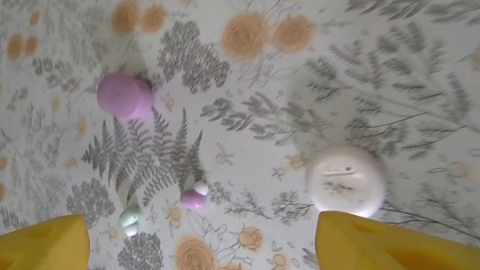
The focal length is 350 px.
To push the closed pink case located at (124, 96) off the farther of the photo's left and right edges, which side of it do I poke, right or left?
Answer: left
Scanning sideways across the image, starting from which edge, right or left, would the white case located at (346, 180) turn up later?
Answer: left
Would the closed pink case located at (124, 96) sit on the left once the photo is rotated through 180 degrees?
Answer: no
